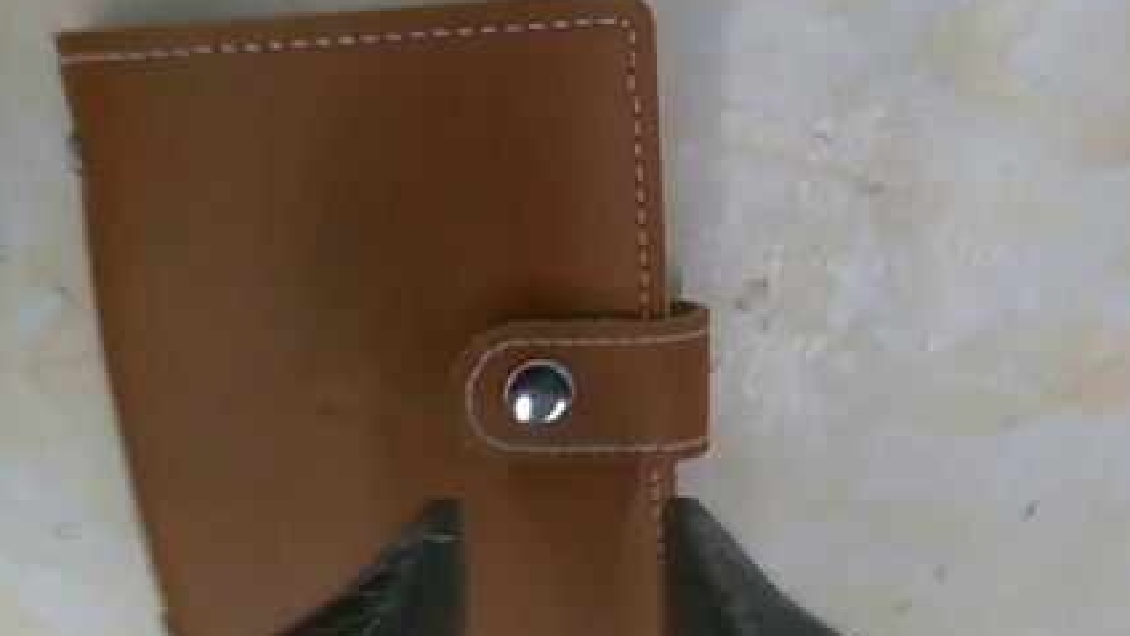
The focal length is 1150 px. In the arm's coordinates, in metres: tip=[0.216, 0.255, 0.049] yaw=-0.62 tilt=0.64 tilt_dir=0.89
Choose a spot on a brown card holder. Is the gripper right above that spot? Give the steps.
Brown card holder: pixel (378, 176)
Spot straight below the gripper: (560, 473)
Offset right in the picture ~ -0.024 m
Offset up in the picture ~ 0.043 m
Picture right, in the arm's axes = (cos(yaw), sin(yaw)) = (cos(-0.62), sin(-0.62)) = (0.814, -0.581)
Picture up, in the arm's axes = (-sin(yaw), cos(yaw)) = (0.581, 0.814)
Move = offset right * picture right + offset up * picture up = -0.024 * (0.814, -0.581) + 0.043 * (0.581, 0.814) = (0.005, 0.049) m
Goal = tip + move = (0.216, 0.255) + (0.005, 0.049) = (0.221, 0.304) m
Distance to move = sqrt(0.005**2 + 0.049**2) = 0.049 m
Lined up (within 0.02 m)? 0.049 >= 0.02, so no
